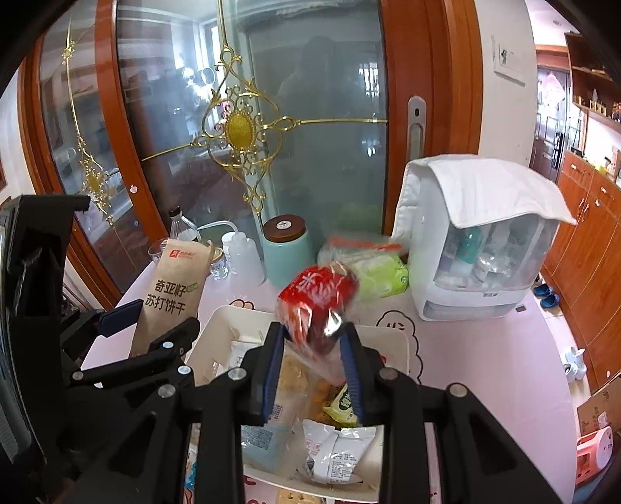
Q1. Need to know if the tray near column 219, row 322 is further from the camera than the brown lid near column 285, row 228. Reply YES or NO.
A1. NO

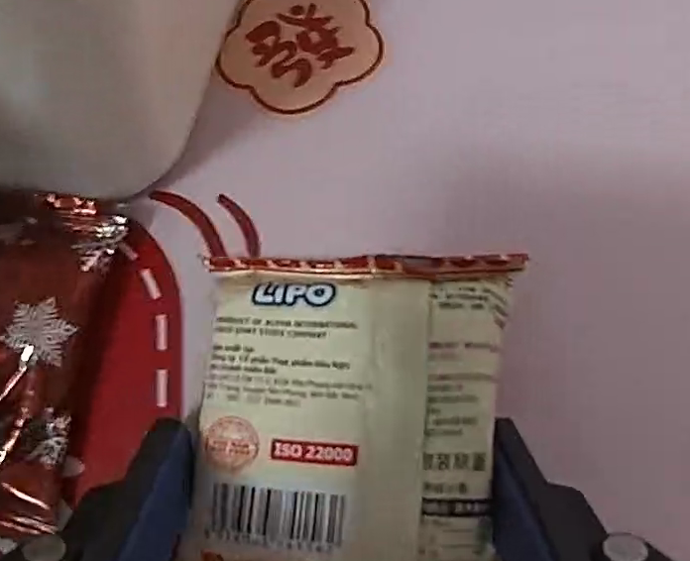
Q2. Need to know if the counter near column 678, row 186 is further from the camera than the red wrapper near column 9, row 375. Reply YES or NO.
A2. YES

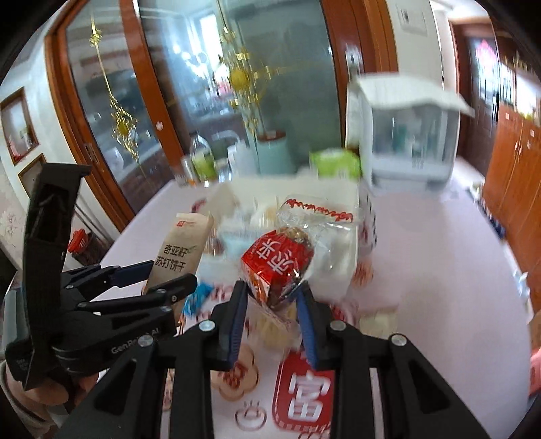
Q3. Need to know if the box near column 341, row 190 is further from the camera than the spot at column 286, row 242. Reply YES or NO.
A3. YES

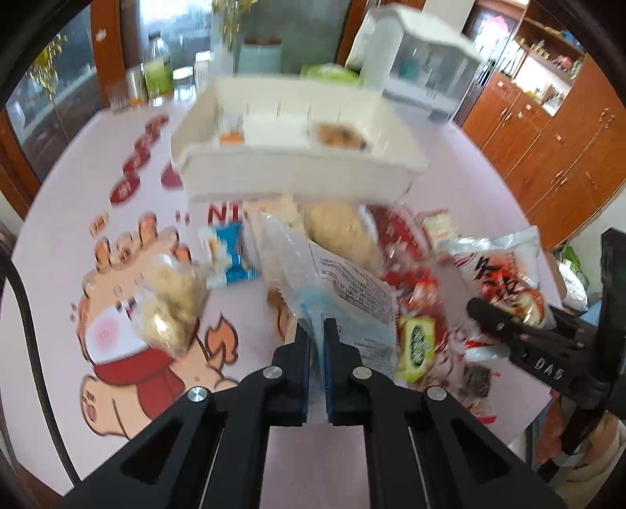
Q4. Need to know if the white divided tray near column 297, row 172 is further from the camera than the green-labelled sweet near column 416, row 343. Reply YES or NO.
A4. YES

